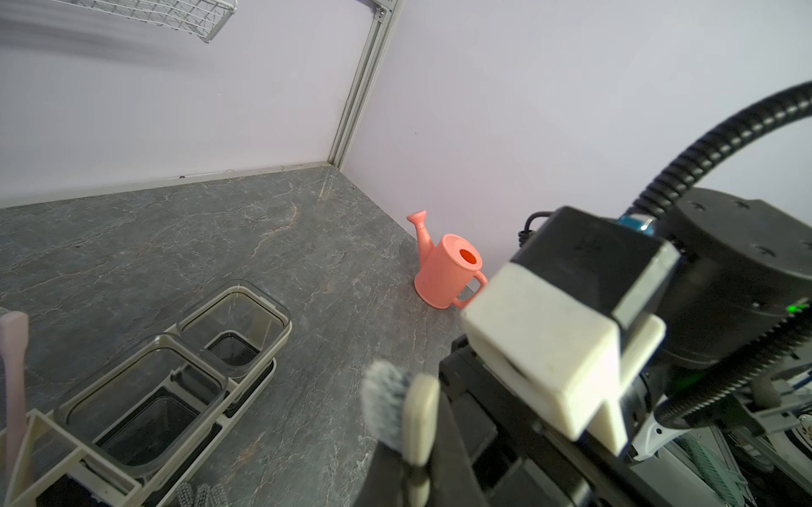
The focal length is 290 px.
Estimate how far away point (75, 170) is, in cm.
40.2
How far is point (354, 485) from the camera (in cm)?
31.8
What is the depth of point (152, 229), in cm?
41.3
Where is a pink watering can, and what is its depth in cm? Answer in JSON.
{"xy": [449, 261], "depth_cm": 53.2}
